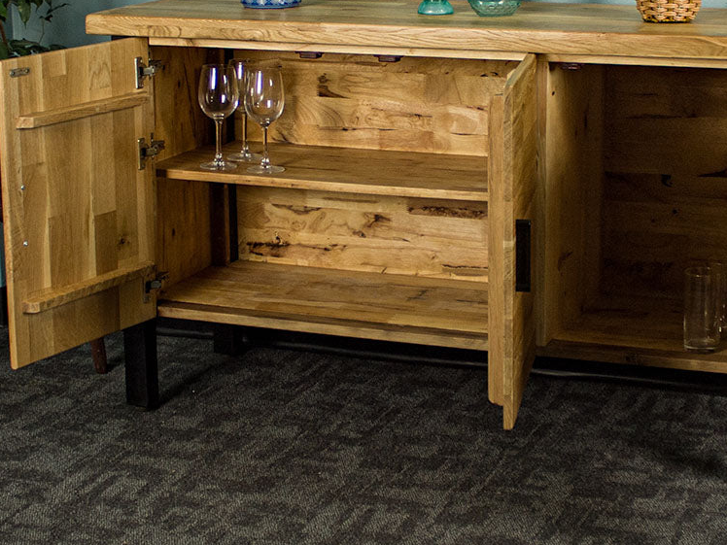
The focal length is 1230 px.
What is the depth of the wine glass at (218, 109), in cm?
288.1
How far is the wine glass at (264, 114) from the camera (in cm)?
290.2
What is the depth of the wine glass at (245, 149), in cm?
289.6
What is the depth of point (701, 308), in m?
2.852
